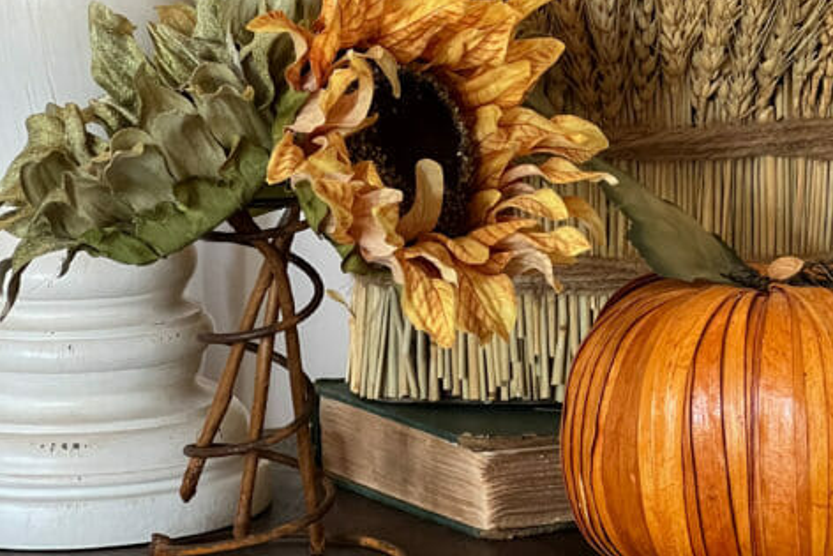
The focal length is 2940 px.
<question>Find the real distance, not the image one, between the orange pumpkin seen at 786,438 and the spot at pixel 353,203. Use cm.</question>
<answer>about 15.2 cm</answer>
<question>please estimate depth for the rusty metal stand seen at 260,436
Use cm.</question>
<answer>about 95.9 cm</answer>
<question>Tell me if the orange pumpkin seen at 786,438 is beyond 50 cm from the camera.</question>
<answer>yes</answer>
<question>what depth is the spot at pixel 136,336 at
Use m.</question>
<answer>about 1.011 m</answer>
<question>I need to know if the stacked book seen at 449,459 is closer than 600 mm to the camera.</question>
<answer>no</answer>
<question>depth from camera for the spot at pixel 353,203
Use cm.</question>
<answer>about 86.1 cm</answer>
